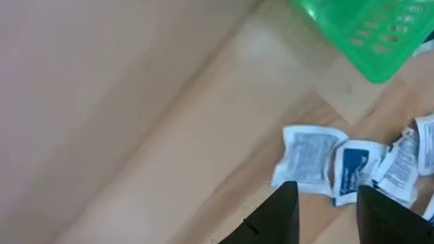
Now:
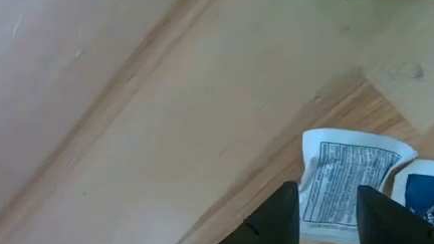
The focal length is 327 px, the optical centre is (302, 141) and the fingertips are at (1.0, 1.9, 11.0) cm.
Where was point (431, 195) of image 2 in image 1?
[357, 160]
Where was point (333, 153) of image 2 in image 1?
[301, 139]
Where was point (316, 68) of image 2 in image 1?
[291, 91]
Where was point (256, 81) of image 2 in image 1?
[256, 100]
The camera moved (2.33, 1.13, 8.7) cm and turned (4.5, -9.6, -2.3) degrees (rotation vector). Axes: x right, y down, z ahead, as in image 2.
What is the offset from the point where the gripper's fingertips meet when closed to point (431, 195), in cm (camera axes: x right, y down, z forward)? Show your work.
Same point in image 1: (357, 160)
Lens distortion: small
Corrected for the turn = (357, 160) rotated by (-4.5, 9.6, 2.3) degrees = (415, 191)
Disparity in x = 415 - 431 = -16 px
Pixels from centre = 415 - 302 = 113 px
Depth = (focal length * move right - pixels from centre * move ahead) / disparity = (327 * 2.33 - 113 * 8.7) / (-16) = (761.91 - 983.1) / (-16) = -221.19 / (-16) = 13.8 cm
Right of the camera = (x - centre x) * depth / focal length = (431 - 302) * 13.8 / 327 = 5.4 cm
Down from the camera = (y - centre y) * depth / focal length = (195 - 141) * 13.8 / 327 = 2.3 cm
Offset = (right, down, depth) - fingertips = (5.4, 2.3, 13.8) - (1.0, 1.9, 11.0) = (4.4, 0.4, 2.8) cm
Is that point where the fingertips would close? no
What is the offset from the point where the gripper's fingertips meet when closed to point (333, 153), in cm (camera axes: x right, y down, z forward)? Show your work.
Same point in image 1: (301, 139)
Lens distortion: small
Corrected for the turn = (301, 139) rotated by (-4.5, 9.6, 2.3) degrees = (356, 166)
Disparity in x = 356 - 333 = 23 px
Pixels from centre = 356 - 302 = 54 px
Depth = (focal length * move right - pixels from centre * move ahead) / disparity = (327 * 2.33 - 54 * 8.7) / 23 = (761.91 - 469.8) / 23 = 292.11 / 23 = 12.7 cm
Right of the camera = (x - centre x) * depth / focal length = (333 - 302) * 12.7 / 327 = 1.2 cm
Down from the camera = (y - centre y) * depth / focal length = (153 - 141) * 12.7 / 327 = 0.5 cm
Offset = (right, down, depth) - fingertips = (1.2, 0.5, 12.7) - (1.0, 1.9, 11.0) = (0.2, -1.4, 1.7) cm
Is that point where the fingertips would close? no
